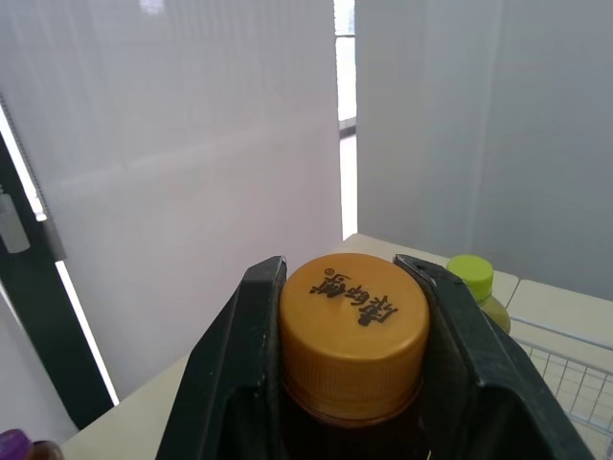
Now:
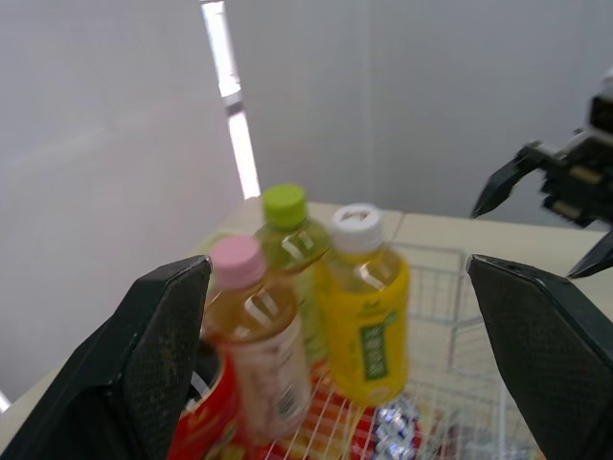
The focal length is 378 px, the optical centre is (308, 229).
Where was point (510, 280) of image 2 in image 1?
on the gripper
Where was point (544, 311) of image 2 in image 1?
on the gripper
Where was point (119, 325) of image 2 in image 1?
on the gripper
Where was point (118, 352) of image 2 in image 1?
on the gripper
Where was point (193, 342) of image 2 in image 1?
on the gripper
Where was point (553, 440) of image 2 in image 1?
on the gripper
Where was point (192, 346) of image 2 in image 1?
on the gripper
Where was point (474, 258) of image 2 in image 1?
on the gripper
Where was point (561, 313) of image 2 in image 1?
on the gripper
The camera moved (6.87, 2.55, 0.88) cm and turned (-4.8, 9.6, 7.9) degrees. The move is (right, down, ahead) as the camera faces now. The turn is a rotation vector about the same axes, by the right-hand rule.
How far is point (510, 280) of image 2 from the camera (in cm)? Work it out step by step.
Match in image 1: it moves with the camera, so can't triangulate
Estimated depth: about 8.2 cm
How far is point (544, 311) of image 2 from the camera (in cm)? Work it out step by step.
Match in image 1: it moves with the camera, so can't triangulate
Estimated depth: about 7.0 cm
